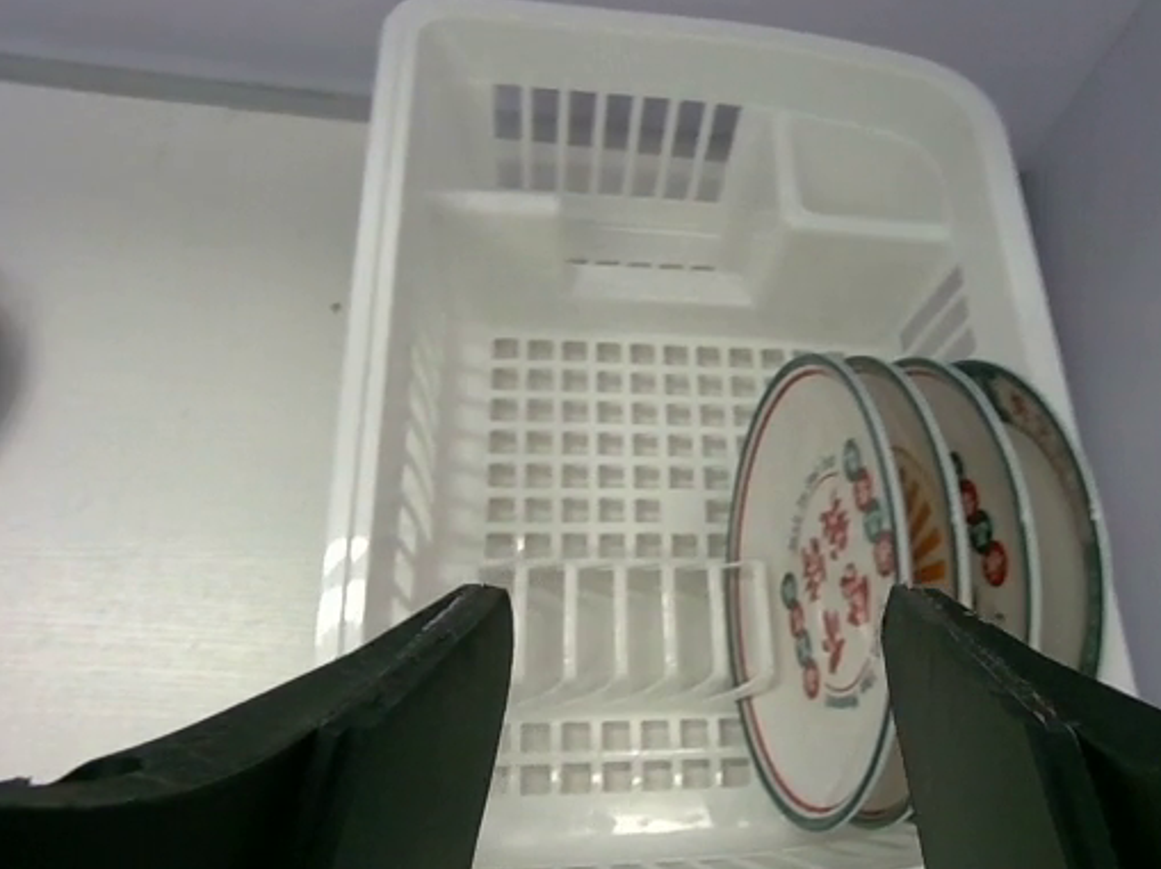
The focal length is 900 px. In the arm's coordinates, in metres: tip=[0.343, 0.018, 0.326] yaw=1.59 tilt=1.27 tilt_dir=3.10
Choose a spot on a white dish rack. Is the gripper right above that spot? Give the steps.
White dish rack: pixel (658, 74)
Going straight down, the gripper lands at: (591, 777)
Gap right in the picture: about 0.014 m
Gap up in the picture: about 0.344 m
Picture right, in the arm's axes = (cos(yaw), sin(yaw)) = (cos(1.59), sin(1.59)) = (-0.019, 1.000)
Picture up, in the arm's axes = (-sin(yaw), cos(yaw)) = (-1.000, -0.019)
Move = gap right * picture right + gap up * picture up = 0.014 * (-0.019, 1.000) + 0.344 * (-1.000, -0.019) = (-0.344, 0.007) m
Target = tip + move = (0.343, 0.018) + (-0.344, 0.007) = (-0.001, 0.025) m
Length of the move = sqrt((-0.344)^2 + 0.007^2) = 0.344 m
Lined up (within 0.02 m)? 0.344 >= 0.02, so no
